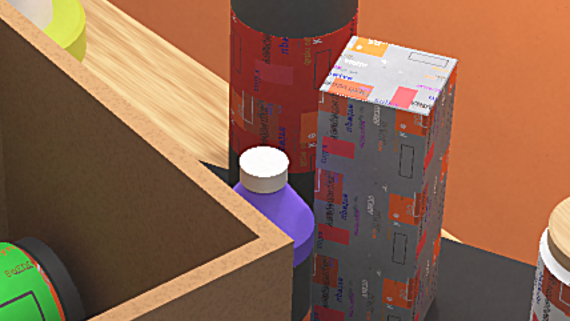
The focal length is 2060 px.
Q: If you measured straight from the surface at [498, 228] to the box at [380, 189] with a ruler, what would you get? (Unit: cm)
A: ~62 centimeters
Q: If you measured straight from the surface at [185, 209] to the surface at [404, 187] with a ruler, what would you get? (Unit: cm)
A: ~17 centimeters
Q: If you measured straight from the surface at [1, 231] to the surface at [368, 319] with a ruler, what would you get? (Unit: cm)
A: ~25 centimeters
